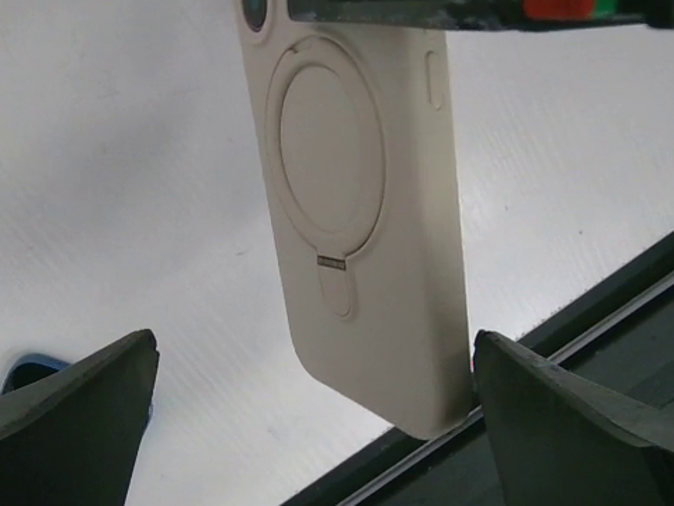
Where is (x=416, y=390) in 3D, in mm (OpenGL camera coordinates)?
(19, -33, -131)

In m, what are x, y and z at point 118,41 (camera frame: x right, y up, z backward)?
(-0.093, 0.090, -0.234)

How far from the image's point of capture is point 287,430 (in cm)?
29.9

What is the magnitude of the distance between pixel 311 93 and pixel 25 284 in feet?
0.622

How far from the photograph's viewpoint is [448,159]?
0.383 feet

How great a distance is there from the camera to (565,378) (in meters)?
0.108

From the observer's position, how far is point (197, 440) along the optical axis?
0.950ft

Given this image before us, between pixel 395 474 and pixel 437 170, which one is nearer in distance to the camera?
pixel 437 170

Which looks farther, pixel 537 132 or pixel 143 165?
pixel 537 132

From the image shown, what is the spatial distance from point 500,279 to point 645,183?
0.095 metres

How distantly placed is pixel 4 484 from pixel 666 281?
1.143 feet

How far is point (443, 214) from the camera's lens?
11.8 cm

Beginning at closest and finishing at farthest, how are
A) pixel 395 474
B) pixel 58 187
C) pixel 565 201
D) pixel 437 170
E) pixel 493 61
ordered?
pixel 437 170 → pixel 58 187 → pixel 493 61 → pixel 565 201 → pixel 395 474

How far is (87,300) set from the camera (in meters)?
0.259

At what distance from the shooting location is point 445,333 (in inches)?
4.86

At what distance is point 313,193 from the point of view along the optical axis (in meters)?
0.144

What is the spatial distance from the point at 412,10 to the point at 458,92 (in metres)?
0.202

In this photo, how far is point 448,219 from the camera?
4.69 inches

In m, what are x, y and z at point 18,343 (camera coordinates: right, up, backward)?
(-0.153, -0.044, -0.257)

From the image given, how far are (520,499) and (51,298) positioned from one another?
226 millimetres

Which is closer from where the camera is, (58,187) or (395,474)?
(58,187)

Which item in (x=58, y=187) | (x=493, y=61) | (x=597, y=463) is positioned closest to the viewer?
(x=597, y=463)

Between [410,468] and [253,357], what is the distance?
12.1cm
